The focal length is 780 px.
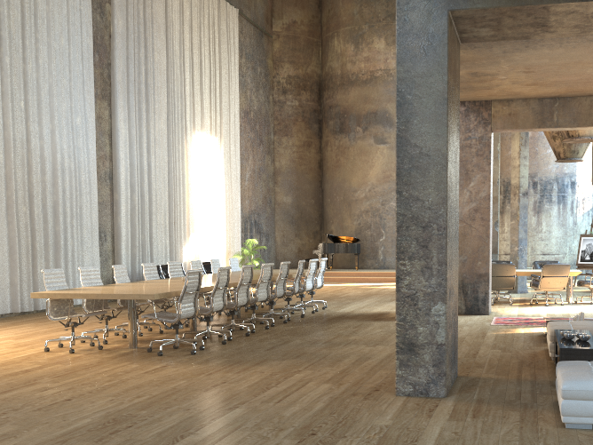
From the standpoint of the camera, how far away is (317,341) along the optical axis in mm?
10498

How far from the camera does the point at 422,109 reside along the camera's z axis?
21.9ft

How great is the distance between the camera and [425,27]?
6.70 metres

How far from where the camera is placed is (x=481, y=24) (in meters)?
7.04

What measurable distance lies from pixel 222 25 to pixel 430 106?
18.9 metres

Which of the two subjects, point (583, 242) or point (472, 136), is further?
point (583, 242)

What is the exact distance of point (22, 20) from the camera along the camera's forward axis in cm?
1525

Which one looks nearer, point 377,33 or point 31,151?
point 31,151

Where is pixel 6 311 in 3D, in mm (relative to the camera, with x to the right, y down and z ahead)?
(-5166, 1609, 14282)

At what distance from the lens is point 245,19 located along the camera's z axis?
27.0 metres

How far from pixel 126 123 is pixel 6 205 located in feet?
15.6

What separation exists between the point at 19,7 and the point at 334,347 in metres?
9.32

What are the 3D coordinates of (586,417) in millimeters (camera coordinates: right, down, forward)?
(2074, 1390, 5344)

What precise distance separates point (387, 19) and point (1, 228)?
17.8 meters

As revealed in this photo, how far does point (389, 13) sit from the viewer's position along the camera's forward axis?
28.3m

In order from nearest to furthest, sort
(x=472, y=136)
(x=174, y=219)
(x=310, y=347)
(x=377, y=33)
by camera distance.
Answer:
(x=310, y=347) < (x=472, y=136) < (x=174, y=219) < (x=377, y=33)

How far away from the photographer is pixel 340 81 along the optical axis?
95.5 feet

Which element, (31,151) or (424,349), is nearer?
(424,349)

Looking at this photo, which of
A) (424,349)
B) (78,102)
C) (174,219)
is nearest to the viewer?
(424,349)

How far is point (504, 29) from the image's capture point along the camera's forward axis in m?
7.20

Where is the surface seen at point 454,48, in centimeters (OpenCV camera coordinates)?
(141, -155, 711)

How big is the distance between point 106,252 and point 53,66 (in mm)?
4191

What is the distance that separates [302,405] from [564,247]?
22078 mm
